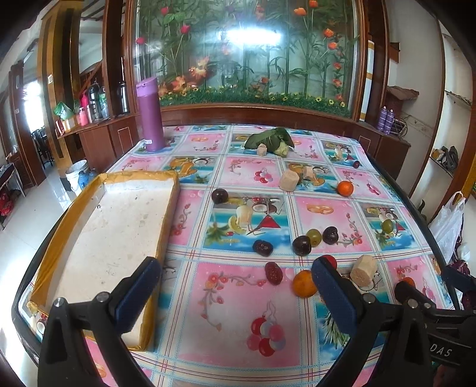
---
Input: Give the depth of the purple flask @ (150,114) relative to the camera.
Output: 423 mm
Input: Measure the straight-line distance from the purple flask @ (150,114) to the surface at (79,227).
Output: 347 mm
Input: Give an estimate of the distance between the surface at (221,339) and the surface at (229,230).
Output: 152 mm
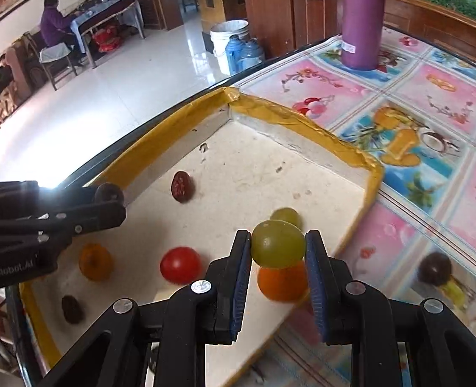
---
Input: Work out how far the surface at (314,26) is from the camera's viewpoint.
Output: 1149 mm
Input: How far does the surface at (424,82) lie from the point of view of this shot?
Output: 290 mm
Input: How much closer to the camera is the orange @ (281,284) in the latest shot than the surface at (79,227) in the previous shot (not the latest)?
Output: 81 mm
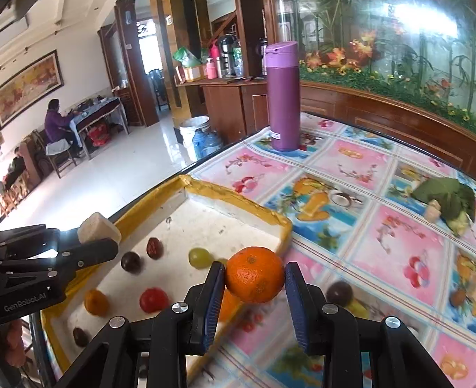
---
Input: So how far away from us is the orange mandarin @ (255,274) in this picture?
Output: 105 mm
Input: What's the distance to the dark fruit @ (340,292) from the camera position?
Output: 168 mm
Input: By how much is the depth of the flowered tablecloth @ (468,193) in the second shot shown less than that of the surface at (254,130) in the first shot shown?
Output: 377 mm
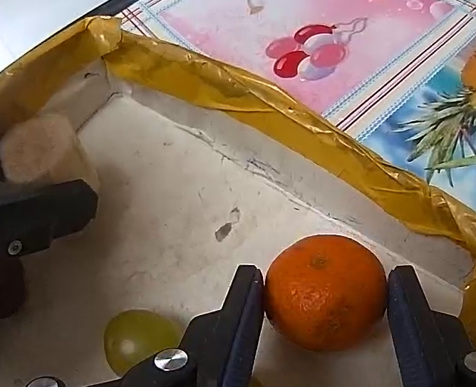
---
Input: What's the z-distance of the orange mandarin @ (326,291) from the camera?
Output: 107 mm
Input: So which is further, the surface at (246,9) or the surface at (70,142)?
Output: the surface at (246,9)
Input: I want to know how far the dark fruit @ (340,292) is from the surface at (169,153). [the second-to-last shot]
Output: 2369 mm
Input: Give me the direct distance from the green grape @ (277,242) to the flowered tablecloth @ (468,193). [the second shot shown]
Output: 215 mm
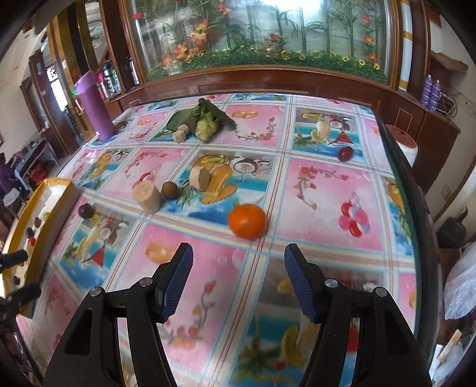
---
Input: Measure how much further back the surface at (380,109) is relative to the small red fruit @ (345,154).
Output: 545 mm
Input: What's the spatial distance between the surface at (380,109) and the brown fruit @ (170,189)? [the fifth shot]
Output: 1247 mm
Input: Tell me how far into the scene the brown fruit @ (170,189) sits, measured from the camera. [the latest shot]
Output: 211 mm
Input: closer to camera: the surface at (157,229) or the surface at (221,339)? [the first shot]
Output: the surface at (221,339)
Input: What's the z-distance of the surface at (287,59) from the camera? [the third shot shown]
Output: 311 mm
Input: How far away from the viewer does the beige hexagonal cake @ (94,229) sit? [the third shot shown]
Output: 142 mm
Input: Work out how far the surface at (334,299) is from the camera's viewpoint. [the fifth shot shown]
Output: 61 mm
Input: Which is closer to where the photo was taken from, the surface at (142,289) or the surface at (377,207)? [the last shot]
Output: the surface at (142,289)
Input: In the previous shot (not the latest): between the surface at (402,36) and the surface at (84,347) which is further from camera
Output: the surface at (402,36)
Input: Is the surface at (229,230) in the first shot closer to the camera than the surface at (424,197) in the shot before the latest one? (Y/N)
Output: N
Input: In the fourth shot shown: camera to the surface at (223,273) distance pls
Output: 150 mm
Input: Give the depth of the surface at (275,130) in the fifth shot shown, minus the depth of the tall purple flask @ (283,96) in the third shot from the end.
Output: -61 mm
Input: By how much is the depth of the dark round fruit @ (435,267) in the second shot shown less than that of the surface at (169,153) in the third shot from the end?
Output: 2167 mm
